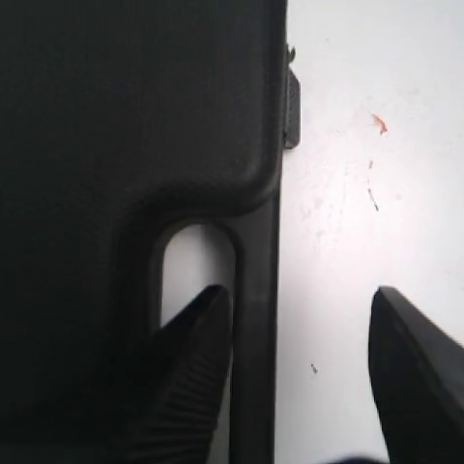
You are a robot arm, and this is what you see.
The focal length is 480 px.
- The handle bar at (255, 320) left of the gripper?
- yes
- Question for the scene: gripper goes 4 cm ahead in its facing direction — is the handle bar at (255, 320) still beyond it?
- no
